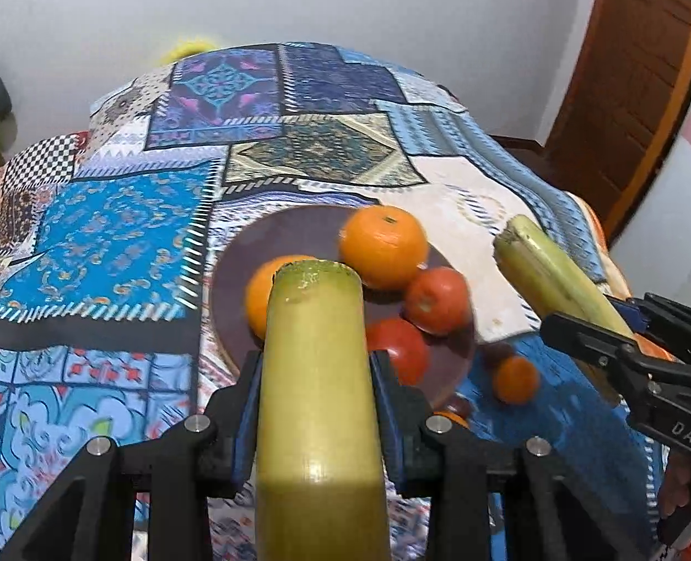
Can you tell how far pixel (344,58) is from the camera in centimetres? 57.3 centimeters from the camera.
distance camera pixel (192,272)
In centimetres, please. 24.2 centimeters from the camera.
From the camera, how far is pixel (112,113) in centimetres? 46.1 centimeters.
